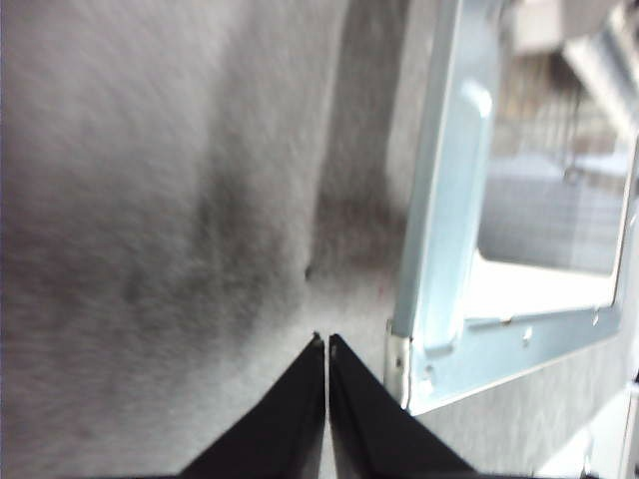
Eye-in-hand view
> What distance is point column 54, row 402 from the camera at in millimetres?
93 millimeters.
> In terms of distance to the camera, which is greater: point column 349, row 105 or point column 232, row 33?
Point column 349, row 105.
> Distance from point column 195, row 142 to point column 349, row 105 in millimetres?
60 millimeters.
